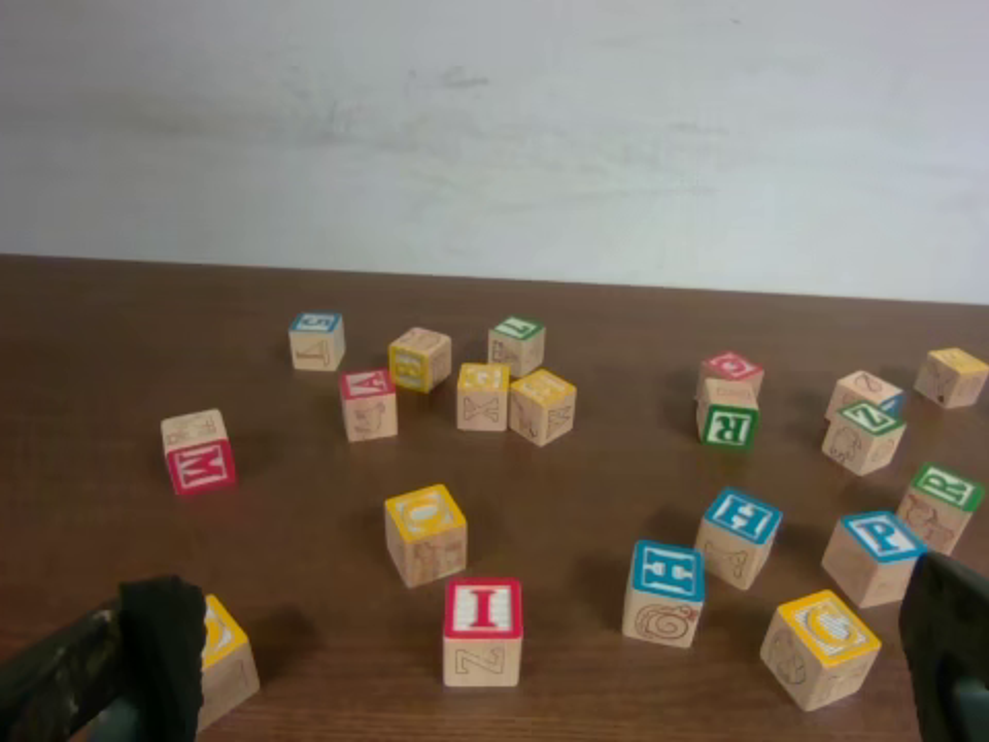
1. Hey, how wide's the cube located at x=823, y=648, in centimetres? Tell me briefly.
4.5 centimeters or so.
